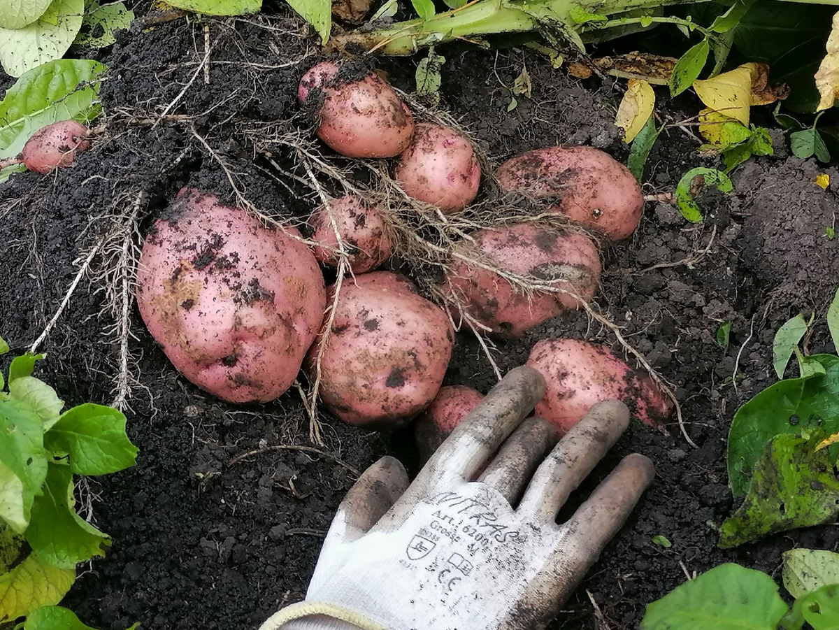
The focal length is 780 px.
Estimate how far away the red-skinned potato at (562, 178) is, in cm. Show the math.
Endpoints: (504, 162), (638, 225)
True size ≈ 9.7 cm
Size in pixels = √((638 − 504)² + (225 − 162)²) = 148 px
Depth = focal length × true size ÷ size in pixels = 780 × 9.7 ÷ 148 = 51.1 cm
